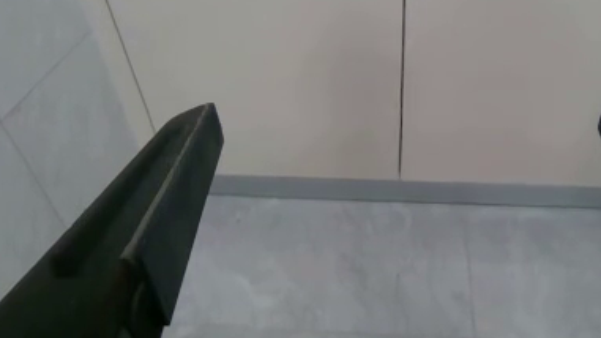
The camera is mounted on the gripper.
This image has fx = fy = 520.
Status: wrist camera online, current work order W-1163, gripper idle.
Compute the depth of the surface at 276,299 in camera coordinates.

About 846 millimeters

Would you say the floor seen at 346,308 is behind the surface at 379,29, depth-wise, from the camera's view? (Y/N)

Y

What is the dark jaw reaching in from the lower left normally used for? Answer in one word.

Gripping

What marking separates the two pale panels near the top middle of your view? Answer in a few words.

A thin dark vertical line

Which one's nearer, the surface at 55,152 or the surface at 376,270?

The surface at 55,152

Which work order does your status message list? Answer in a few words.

Work order W-1163

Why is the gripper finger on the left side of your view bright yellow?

It isn't bright yellow; the gripper finger is black or very dark.

